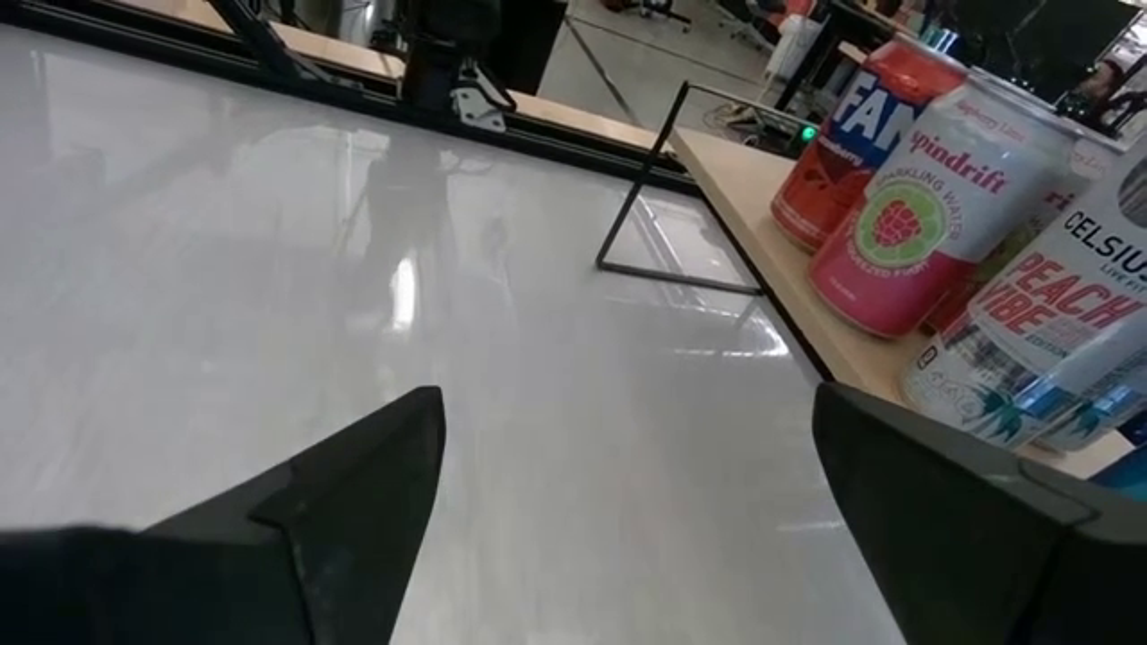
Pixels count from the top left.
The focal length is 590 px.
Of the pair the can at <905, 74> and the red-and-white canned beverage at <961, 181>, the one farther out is the can.
